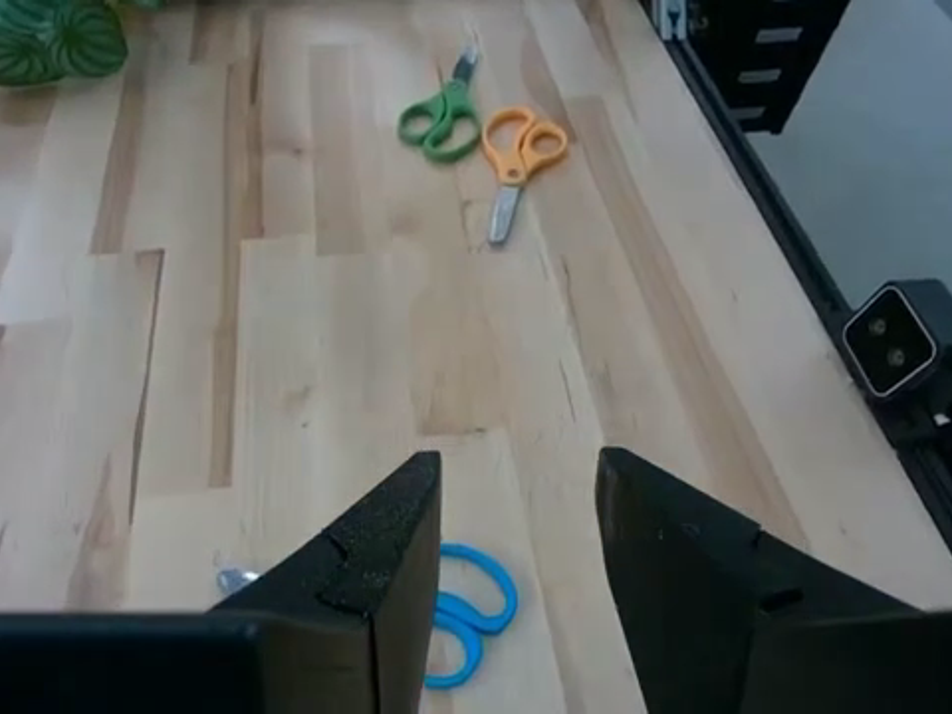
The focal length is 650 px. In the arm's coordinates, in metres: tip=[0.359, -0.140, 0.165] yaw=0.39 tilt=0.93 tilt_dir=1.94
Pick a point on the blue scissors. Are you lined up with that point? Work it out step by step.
Blue scissors: at (459, 617)
Going straight down, the gripper lands at: (474, 652)
Gap right in the picture ≈ -0.005 m
Gap up in the picture ≈ 0.013 m
Picture right, in the arm's axes = (cos(yaw), sin(yaw)) = (cos(0.39), sin(0.39)) = (0.925, 0.380)
Picture up, in the arm's axes = (-sin(yaw), cos(yaw)) = (-0.380, 0.925)
Move = gap right × picture right + gap up × picture up = -0.005 × (0.925, 0.380) + 0.013 × (-0.380, 0.925) = (-0.010, 0.010) m
Target = tip + move = (0.359, -0.140) + (-0.010, 0.010) = (0.349, -0.130) m
Length of the move = √((-0.010)² + 0.010²) = 0.014 m
Lined up (within 0.02 m)? 0.014 < 0.02, so yes
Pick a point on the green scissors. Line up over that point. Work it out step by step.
Green scissors: at (449, 108)
Going straight down, the gripper lands at: (474, 652)
Gap right in the picture ≈ -0.014 m
Gap up in the picture ≈ 0.342 m
Picture right, in the arm's axes = (cos(yaw), sin(yaw)) = (cos(0.39), sin(0.39)) = (0.925, 0.380)
Picture up, in the arm's axes = (-sin(yaw), cos(yaw)) = (-0.380, 0.925)
Move = gap right × picture right + gap up × picture up = -0.014 × (0.925, 0.380) + 0.342 × (-0.380, 0.925) = (-0.143, 0.311) m
Target = tip + move = (0.359, -0.140) + (-0.143, 0.311) = (0.216, 0.171) m
Length of the move = √((-0.143)² + 0.311²) = 0.342 m
Lined up before moving (within 0.02 m)? 0.342 ≥ 0.02, so no
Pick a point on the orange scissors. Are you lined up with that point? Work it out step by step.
Orange scissors: at (520, 159)
Going straight down, the gripper lands at: (474, 652)
Gap right in the picture ≈ 0.033 m
Gap up in the picture ≈ 0.293 m
Picture right, in the arm's axes = (cos(yaw), sin(yaw)) = (cos(0.39), sin(0.39)) = (0.925, 0.380)
Picture up, in the arm's axes = (-sin(yaw), cos(yaw)) = (-0.380, 0.925)
Move = gap right × picture right + gap up × picture up = 0.033 × (0.925, 0.380) + 0.293 × (-0.380, 0.925) = (-0.081, 0.284) m
Target = tip + move = (0.359, -0.140) + (-0.081, 0.284) = (0.278, 0.144) m
Length of the move = √((-0.081)² + 0.284²) = 0.295 m
Lined up (within 0.02 m)? 0.295 ≥ 0.02, so no
